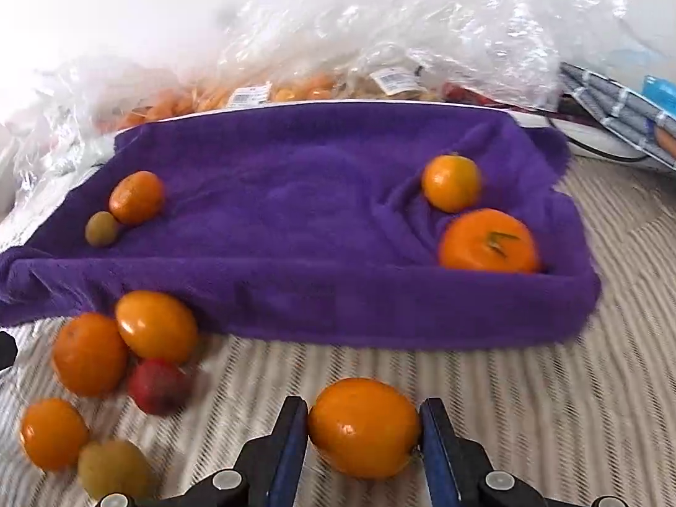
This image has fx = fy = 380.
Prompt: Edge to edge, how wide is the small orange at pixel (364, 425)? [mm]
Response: 32mm.

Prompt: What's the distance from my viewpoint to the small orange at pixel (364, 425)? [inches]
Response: 4in.

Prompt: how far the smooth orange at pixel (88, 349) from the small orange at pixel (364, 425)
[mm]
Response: 123mm.

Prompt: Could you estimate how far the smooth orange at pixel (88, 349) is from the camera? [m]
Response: 0.13m.

